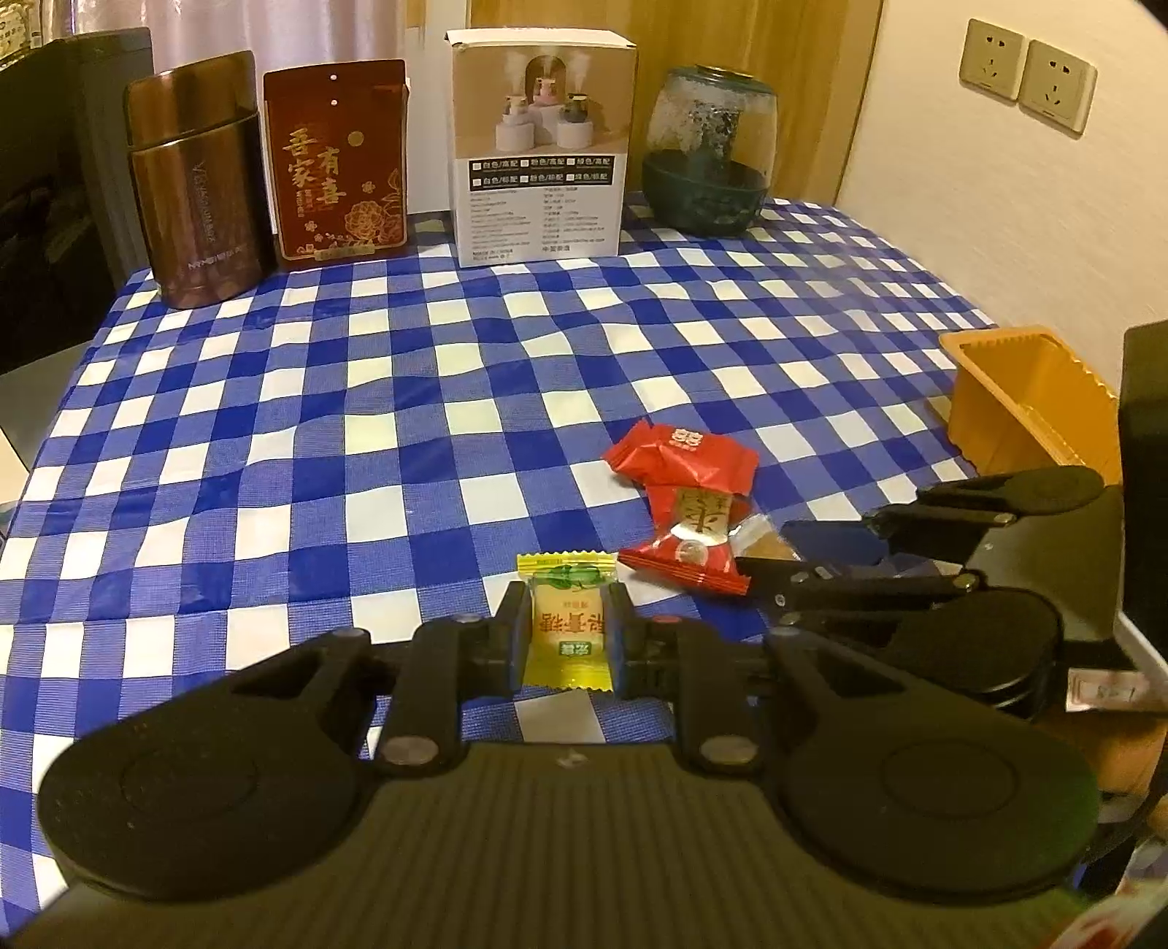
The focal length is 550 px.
### How long is the red packet at pixel [655, 452]?
I'd put the red packet at pixel [655, 452] at 69 millimetres.

### Which is nearer to the camera, would you say: the red packet at pixel [655, 452] or the orange tray at pixel [1031, 387]?
It looks like the red packet is nearer.

### Please estimate how far the brown canister at pixel [192, 120] lies from the red packet at pixel [655, 452].
~393 millimetres

